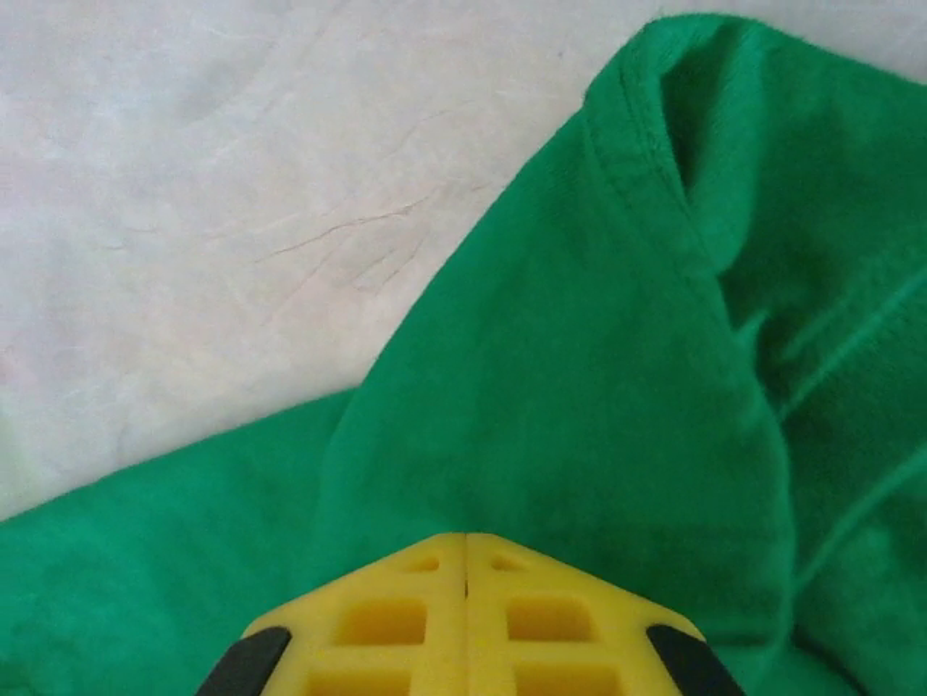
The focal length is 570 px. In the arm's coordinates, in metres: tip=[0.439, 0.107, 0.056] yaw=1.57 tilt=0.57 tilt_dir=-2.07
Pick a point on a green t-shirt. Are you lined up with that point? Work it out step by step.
Green t-shirt: at (580, 435)
Spot straight below the gripper: (519, 510)
Error right in the image: about 0.011 m
Error up in the image: about 0.017 m
Image right, in the arm's axes = (cos(yaw), sin(yaw)) = (cos(1.57), sin(1.57)) = (0.001, 1.000)
Image up, in the arm's axes = (-sin(yaw), cos(yaw)) = (-1.000, 0.001)
Move = error right * image right + error up * image up = 0.011 * (0.001, 1.000) + 0.017 * (-1.000, 0.001) = (-0.017, 0.011) m
New position = tip + move = (0.439, 0.107) + (-0.017, 0.011) = (0.422, 0.118) m
Distance to move = sqrt((-0.017)^2 + 0.011^2) = 0.02025 m
Lined up (within 0.02 m)? 0.02025 >= 0.02, so no
